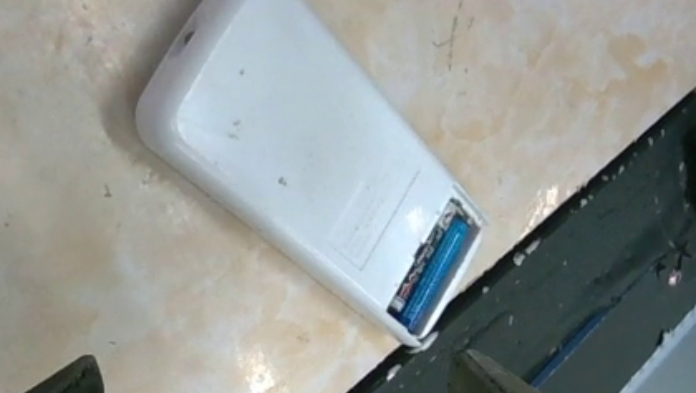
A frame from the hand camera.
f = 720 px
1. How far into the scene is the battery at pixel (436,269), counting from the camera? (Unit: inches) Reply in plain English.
The battery at pixel (436,269) lies at roughly 9.8 inches from the camera.
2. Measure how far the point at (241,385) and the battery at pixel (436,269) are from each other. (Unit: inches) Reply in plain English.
A straight line from the point at (241,385) to the battery at pixel (436,269) would be 3.1 inches long.
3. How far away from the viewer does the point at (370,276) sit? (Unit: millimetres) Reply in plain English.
In this image, the depth of the point at (370,276) is roughly 222 millimetres.
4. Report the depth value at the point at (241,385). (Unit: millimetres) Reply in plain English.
The point at (241,385) has a depth from the camera of 217 millimetres.
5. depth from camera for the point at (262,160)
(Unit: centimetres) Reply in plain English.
Looking through the camera, the point at (262,160) is about 18.7 centimetres away.
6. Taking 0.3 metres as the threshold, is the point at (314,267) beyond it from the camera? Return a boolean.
False
